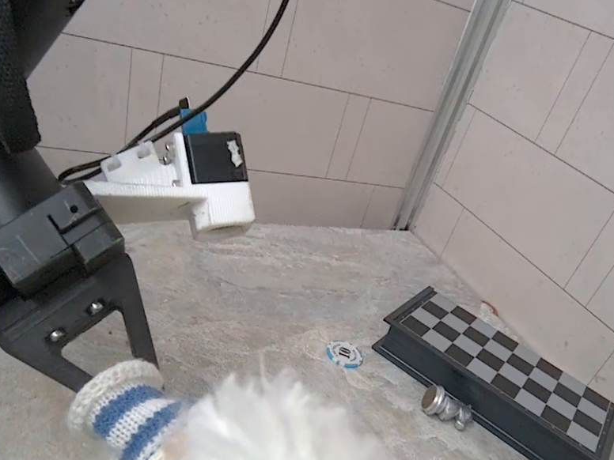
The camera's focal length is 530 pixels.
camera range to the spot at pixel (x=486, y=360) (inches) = 22
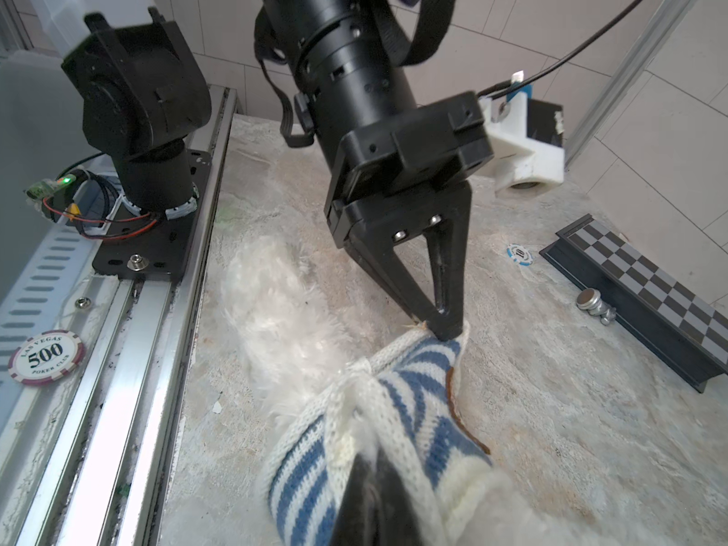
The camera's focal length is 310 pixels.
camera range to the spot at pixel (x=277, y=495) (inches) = 3
